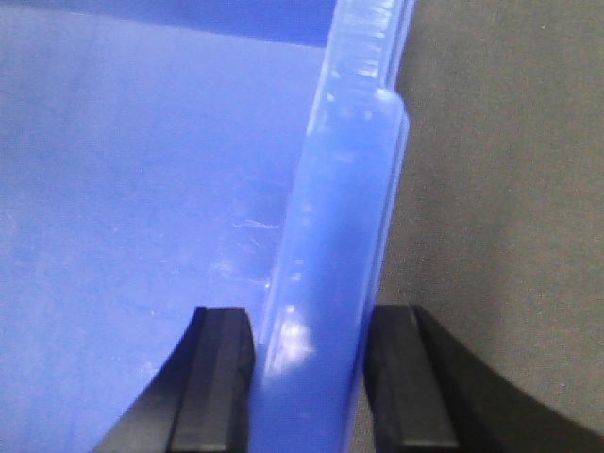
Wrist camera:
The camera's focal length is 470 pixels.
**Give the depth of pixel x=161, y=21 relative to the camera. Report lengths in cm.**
30.7

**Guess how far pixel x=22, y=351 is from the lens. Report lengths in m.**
0.266

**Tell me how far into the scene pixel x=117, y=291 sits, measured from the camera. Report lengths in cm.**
26.6

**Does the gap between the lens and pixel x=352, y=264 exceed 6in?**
no

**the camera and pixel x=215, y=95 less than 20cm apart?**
no

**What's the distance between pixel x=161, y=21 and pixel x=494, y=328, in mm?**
354

